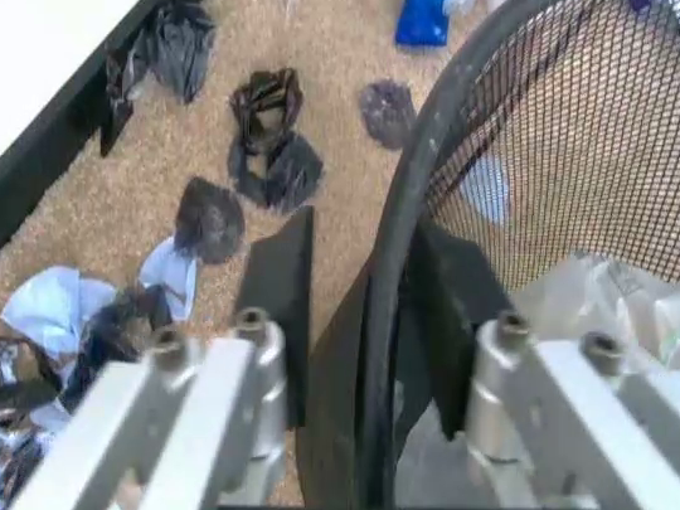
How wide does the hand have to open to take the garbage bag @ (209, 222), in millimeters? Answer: About 57 mm, judging by the image.
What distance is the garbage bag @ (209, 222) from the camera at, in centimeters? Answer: The depth is 36 cm.
